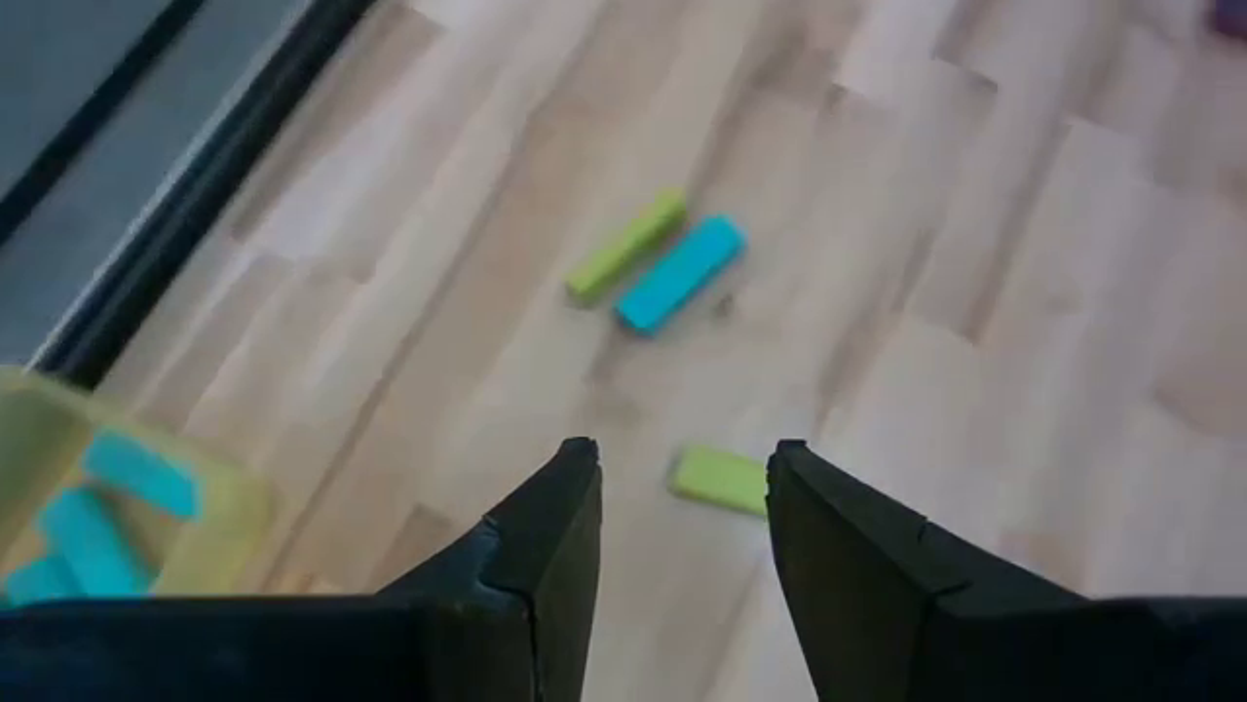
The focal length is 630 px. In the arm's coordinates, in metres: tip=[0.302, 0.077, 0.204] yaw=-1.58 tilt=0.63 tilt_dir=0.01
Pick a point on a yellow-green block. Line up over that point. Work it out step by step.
Yellow-green block: at (721, 478)
Where the gripper would land: (657, 515)
Offset right in the image ≈ 0.031 m
Offset up in the image ≈ 0.017 m
Image right, in the arm's axes = (cos(yaw), sin(yaw)) = (cos(-1.58), sin(-1.58)) = (-0.009, -1.000)
Image up, in the arm's axes = (-sin(yaw), cos(yaw)) = (1.000, -0.009)
Move = offset right × image right + offset up × image up = 0.031 × (-0.009, -1.000) + 0.017 × (1.000, -0.009) = (0.017, -0.031) m
Goal = tip + move = (0.302, 0.077) + (0.017, -0.031) = (0.319, 0.046) m
Distance to move = √(0.017² + (-0.031)²) = 0.035 m
Lined up before the move (within 0.02 m)? 0.035 ≥ 0.02, so no
